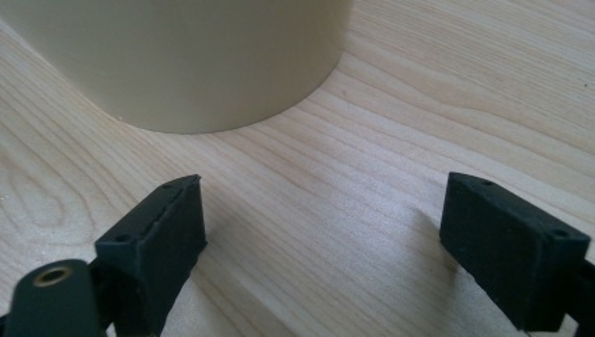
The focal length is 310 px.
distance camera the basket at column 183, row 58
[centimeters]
Estimated at 8.8 centimeters.

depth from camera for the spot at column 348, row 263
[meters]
0.097 meters.

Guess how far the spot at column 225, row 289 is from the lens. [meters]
Maybe 0.093 meters.

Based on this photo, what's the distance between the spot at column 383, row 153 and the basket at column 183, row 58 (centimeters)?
Best guess: 7.7 centimeters.

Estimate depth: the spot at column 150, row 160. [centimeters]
Depth: 11.6 centimeters.

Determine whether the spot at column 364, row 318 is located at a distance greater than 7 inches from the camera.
No.

